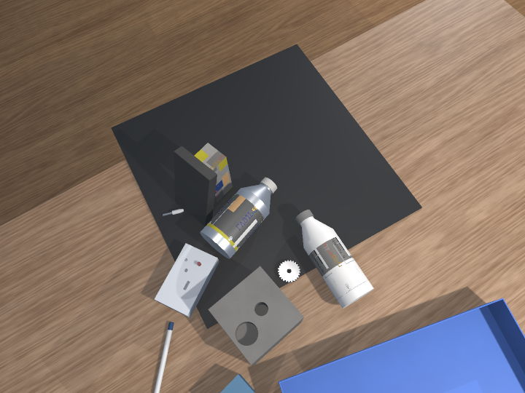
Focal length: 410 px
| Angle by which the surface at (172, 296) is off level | 0 degrees |
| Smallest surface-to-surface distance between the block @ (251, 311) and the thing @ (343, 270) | 6.6 centimetres |
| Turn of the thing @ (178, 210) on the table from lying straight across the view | 14 degrees |
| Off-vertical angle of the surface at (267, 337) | 90 degrees |
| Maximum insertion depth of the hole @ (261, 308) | 2.4 centimetres |
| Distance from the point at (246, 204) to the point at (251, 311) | 17.6 centimetres |
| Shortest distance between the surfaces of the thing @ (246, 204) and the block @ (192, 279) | 1.2 centimetres |
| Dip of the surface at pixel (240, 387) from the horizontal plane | 0 degrees |
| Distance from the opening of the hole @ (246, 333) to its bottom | 1.9 centimetres |
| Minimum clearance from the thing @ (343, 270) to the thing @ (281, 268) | 2.5 centimetres |
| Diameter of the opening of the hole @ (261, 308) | 2.0 centimetres |
